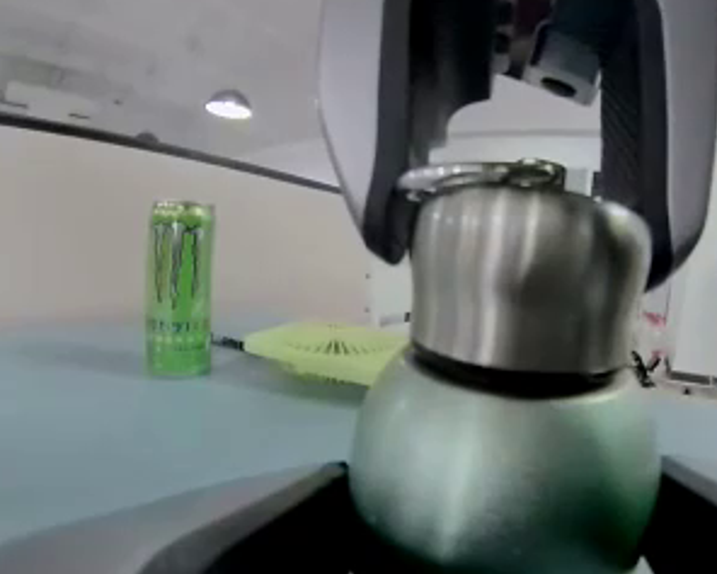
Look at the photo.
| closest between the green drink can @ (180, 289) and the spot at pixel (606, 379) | spot at pixel (606, 379) |
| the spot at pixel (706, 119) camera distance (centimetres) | 4.8 |
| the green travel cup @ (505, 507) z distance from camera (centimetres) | 6.6 |
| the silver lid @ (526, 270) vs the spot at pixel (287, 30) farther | spot at pixel (287, 30) |
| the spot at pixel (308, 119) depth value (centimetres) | 512.6 |
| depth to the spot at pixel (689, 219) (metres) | 0.050 |
